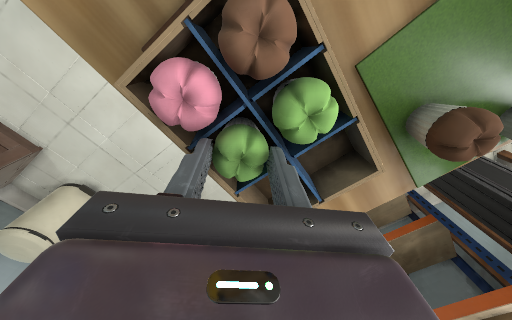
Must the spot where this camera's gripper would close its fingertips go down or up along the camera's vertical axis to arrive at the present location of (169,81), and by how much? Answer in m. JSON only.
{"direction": "up", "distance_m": 0.043}

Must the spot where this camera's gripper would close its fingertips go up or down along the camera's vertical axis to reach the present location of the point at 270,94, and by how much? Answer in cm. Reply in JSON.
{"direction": "up", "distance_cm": 5.8}

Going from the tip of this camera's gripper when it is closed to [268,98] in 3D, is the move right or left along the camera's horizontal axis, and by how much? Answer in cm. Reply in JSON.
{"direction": "right", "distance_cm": 2.6}

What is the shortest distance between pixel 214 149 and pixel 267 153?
4.5 cm

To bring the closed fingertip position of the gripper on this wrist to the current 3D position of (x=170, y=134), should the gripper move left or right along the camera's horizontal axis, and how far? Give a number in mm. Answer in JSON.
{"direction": "left", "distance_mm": 56}

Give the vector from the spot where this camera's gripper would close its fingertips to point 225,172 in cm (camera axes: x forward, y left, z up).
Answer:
(-0.9, 1.2, -1.6)

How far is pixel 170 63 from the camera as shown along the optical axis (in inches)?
4.68

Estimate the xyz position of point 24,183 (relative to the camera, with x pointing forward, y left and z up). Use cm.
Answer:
(116.1, 142.2, -14.4)

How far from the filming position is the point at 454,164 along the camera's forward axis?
0.819ft

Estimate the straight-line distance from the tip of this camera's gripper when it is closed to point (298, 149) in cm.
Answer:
5.3

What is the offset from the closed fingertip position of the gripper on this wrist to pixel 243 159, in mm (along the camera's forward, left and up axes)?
(-9, -3, -6)

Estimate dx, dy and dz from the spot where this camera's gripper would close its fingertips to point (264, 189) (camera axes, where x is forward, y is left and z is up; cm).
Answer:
(8.1, -2.4, -4.4)

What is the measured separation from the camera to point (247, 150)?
0.146m

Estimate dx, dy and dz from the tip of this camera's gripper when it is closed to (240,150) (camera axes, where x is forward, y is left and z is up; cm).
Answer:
(-1.8, -0.1, 0.1)

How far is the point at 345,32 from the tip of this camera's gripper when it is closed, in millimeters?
146

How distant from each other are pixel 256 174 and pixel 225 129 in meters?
0.045

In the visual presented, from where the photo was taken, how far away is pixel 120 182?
1.193 meters

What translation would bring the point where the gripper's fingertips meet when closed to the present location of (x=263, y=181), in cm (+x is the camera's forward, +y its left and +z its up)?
(7.4, -2.3, -3.3)

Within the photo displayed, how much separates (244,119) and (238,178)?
0.062 meters

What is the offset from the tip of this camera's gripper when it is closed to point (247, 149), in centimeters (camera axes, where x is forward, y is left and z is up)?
(-1.8, -0.7, 0.2)
